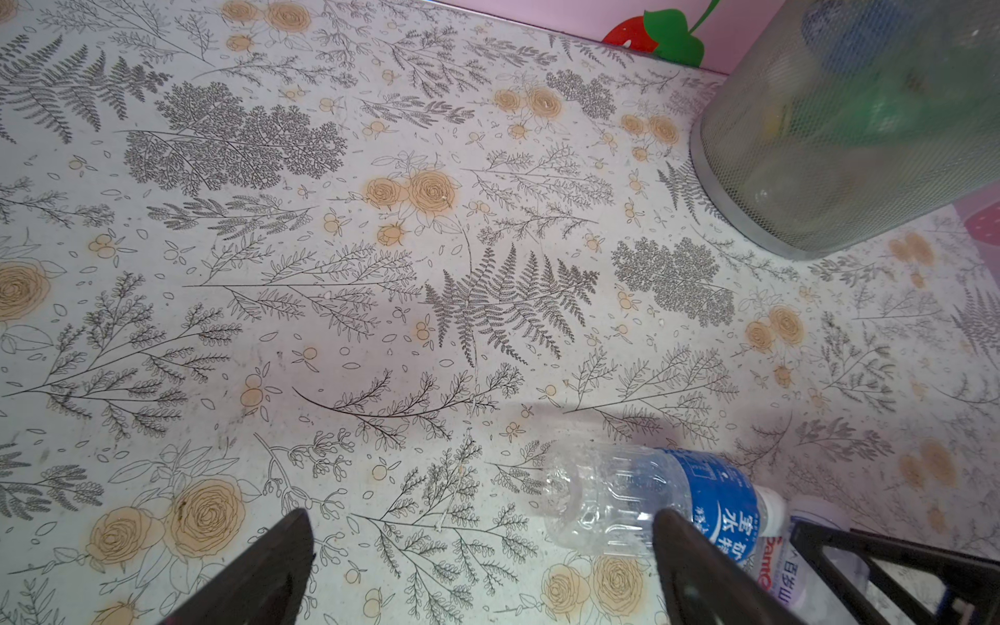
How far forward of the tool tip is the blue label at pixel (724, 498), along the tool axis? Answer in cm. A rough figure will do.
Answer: Still 8 cm.
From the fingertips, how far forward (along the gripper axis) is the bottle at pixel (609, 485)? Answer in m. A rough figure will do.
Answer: 0.08 m.
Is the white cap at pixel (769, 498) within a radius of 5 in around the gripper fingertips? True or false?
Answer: False.
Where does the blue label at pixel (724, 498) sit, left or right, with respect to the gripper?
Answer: Right, I think.
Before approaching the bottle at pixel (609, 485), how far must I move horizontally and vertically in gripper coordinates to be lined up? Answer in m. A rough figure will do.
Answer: The in-plane displacement from the gripper axis to the bottle at pixel (609, 485) amounts to 0.07 m right and 0.08 m down.
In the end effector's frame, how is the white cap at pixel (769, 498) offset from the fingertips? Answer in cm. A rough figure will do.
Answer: Move 19 cm right, 11 cm down and 9 cm forward.
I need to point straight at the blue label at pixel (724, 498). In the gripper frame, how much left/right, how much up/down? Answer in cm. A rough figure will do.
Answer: Go 14 cm right and 9 cm down.
